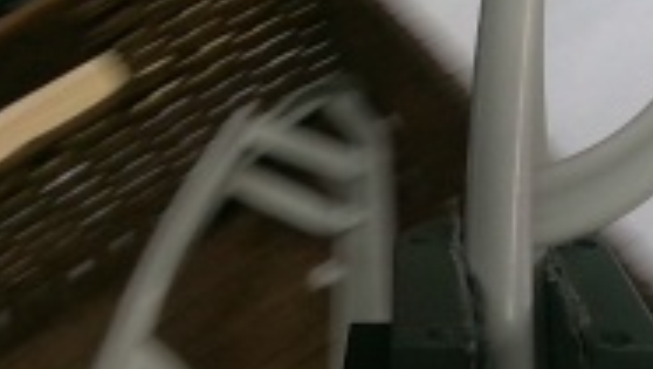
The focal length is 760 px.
What's the distance from my viewpoint to pixel column 135, row 353 in cm? Digits only.
31.6
Find the distance between the basket located at column 36, row 219 and the camera. (Unit: cm) Digits only.
33.6
depth from camera for pixel column 36, row 254
(Unit: cm) Digits only.
34.6
How far is pixel column 307, row 212 from where the picture was taken in cm? Digits only.
32.6
How far away from the viewer does pixel column 173, row 307 sit in cm? Digits only.
33.6
I need the actual distance from pixel column 261, row 128 to the basket located at column 36, row 219, not the on-screen one. (Unit: cm) Digits only.
10.1
